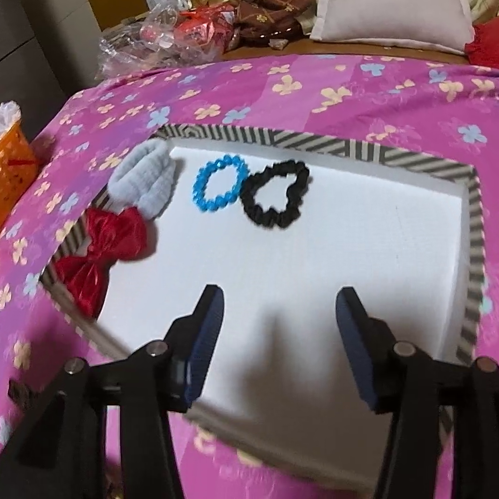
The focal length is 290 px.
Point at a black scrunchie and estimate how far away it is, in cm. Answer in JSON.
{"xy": [267, 218], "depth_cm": 23.0}
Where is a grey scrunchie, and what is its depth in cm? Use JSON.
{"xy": [142, 180], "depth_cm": 24.5}
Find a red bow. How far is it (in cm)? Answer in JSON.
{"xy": [118, 235], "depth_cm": 23.0}
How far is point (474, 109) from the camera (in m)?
0.287
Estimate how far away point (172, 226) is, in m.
0.254
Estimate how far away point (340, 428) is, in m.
0.132
